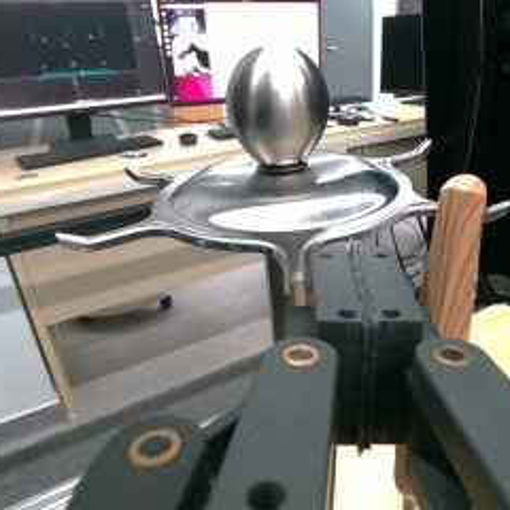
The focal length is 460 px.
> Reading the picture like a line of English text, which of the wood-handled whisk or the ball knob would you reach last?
the wood-handled whisk
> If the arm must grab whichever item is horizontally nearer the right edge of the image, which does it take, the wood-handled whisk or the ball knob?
the wood-handled whisk
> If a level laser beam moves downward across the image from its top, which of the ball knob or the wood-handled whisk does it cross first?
the ball knob
